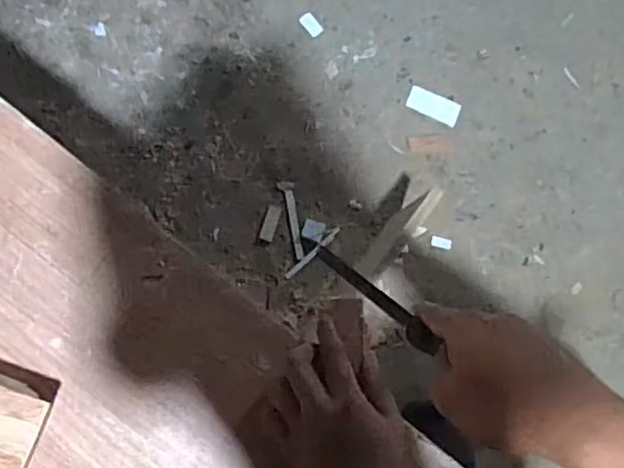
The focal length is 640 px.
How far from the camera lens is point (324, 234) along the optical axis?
1298 mm

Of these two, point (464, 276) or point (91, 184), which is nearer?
point (91, 184)

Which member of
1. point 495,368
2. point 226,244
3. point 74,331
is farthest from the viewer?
point 226,244

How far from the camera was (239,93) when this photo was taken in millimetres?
1322

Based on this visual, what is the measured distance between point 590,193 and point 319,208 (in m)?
0.585

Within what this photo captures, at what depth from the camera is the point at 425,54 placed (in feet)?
4.432

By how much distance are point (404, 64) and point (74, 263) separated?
966 mm

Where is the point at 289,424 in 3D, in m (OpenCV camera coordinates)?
(-0.018, 0.153, 0.518)

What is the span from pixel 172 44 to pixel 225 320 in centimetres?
93.5

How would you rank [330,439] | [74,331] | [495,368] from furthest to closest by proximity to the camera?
[74,331] → [330,439] → [495,368]

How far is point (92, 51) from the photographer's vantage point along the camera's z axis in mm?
1309

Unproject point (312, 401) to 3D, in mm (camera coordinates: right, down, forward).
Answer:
(0, 130, 502)

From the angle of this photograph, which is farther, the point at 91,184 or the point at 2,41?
the point at 2,41

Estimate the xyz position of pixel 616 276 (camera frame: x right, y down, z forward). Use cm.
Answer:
(64.3, 8.9, 136.2)

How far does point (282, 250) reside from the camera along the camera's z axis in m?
1.285

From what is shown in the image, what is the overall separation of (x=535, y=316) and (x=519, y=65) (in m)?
0.525

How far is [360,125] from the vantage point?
1326mm

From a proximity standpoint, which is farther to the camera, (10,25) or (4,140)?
(10,25)

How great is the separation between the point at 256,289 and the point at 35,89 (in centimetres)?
59.1

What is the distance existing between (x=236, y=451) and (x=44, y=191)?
0.275 m

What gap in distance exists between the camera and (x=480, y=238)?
4.342 feet

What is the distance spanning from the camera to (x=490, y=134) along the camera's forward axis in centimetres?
134.0

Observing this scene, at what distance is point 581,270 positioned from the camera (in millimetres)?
1371
